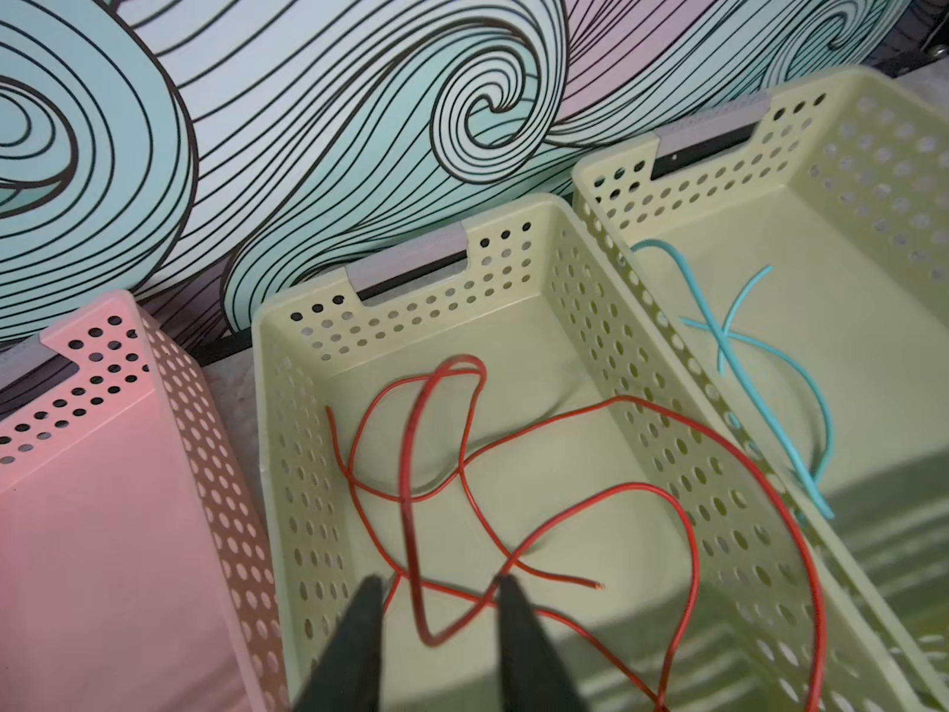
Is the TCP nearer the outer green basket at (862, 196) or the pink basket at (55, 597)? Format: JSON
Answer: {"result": "pink basket"}
